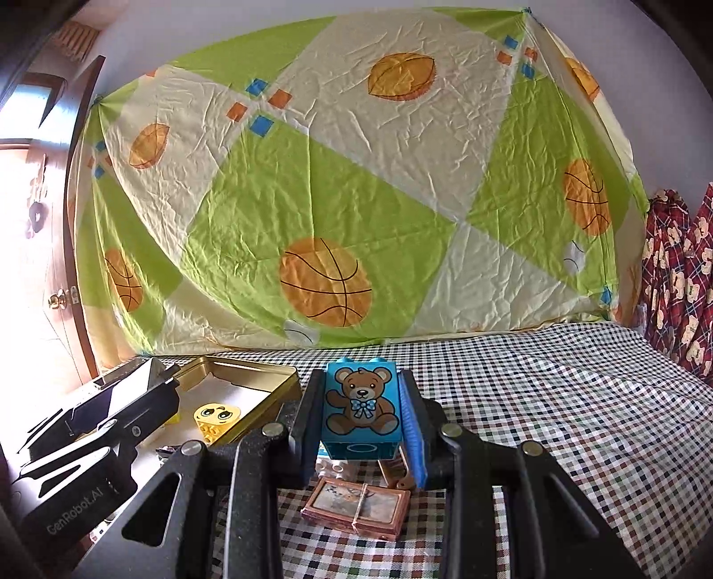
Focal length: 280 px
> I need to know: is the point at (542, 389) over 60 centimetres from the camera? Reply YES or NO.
NO
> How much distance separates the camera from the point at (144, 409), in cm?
approx. 9.2 centimetres
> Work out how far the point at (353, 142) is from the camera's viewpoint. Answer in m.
approx. 0.395 metres
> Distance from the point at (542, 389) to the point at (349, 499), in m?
approx. 0.264 metres
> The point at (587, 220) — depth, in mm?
approx. 379 millimetres
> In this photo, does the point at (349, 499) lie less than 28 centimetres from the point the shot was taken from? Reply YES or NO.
YES
